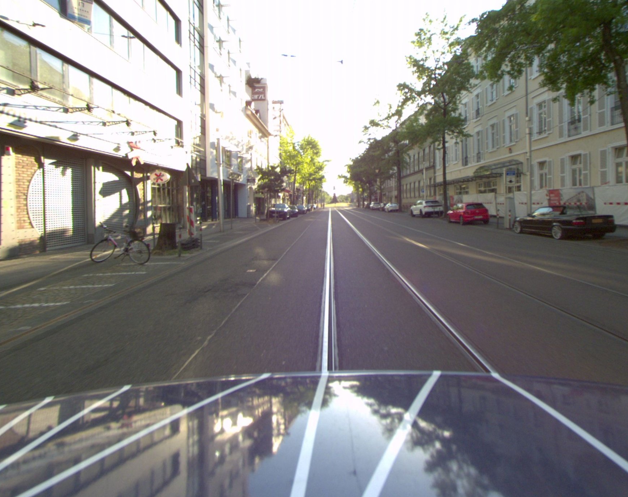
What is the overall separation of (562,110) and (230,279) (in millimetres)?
21528

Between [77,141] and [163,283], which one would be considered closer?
[163,283]

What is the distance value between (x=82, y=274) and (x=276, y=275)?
4.92 m

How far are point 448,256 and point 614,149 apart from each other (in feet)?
43.7

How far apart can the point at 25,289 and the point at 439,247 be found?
1111 centimetres

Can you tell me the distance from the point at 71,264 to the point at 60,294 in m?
3.62

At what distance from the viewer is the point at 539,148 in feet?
67.7

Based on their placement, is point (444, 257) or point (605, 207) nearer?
point (444, 257)

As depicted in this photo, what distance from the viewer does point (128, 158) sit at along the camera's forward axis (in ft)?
47.5

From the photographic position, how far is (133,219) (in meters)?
16.1

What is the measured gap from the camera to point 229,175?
28.9 m

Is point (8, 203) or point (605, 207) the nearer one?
point (8, 203)

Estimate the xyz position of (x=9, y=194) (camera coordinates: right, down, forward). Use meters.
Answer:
(-8.93, -1.61, 9.88)

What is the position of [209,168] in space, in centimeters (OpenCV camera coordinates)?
(-797, -611, 2485)

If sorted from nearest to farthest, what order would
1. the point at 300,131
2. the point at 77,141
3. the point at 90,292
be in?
the point at 90,292 → the point at 77,141 → the point at 300,131

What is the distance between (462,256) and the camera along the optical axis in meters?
9.66

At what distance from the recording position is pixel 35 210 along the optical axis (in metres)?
11.1

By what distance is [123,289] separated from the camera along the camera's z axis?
7257mm

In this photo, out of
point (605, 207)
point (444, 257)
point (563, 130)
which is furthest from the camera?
point (563, 130)

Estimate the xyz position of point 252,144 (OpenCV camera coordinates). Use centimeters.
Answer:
(-716, -1214, 3740)

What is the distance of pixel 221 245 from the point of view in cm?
1406

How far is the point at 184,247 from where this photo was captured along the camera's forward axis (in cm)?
1153

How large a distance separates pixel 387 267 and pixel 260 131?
3778cm
